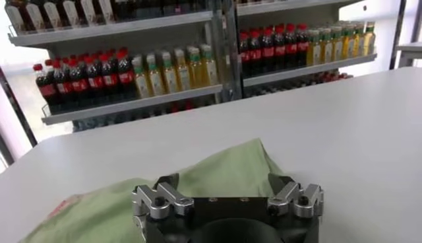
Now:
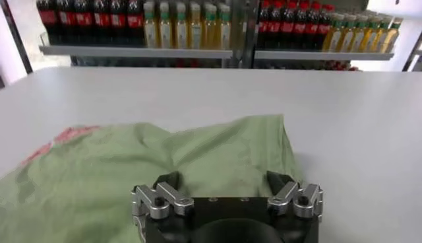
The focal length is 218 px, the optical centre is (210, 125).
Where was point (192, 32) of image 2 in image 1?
[181, 75]
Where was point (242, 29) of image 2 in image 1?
[226, 62]
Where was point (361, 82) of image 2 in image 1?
[348, 90]
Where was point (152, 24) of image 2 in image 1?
[142, 76]
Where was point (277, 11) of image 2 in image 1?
[255, 40]
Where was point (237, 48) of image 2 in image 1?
[226, 80]
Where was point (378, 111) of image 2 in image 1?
[371, 116]
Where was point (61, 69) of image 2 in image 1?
[63, 137]
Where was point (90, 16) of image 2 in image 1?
[84, 81]
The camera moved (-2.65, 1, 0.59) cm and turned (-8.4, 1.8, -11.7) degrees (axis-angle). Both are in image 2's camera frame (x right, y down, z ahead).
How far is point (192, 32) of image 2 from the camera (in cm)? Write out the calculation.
In image 1: (181, 75)
Lens distortion: small
With the camera's turn undone = (181, 75) rotated by (8.4, -1.8, 11.7) degrees = (187, 34)
Parallax in x = 187 - 192 = -5 px, too small to triangulate
Depth ≈ 104.4 cm
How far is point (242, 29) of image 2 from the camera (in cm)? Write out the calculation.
In image 1: (226, 62)
Lens distortion: small
With the camera's turn undone = (226, 62) rotated by (8.4, -1.8, 11.7) degrees = (236, 30)
Parallax in x = 236 - 242 = -6 px, too small to triangulate
Depth ≈ 98.7 cm
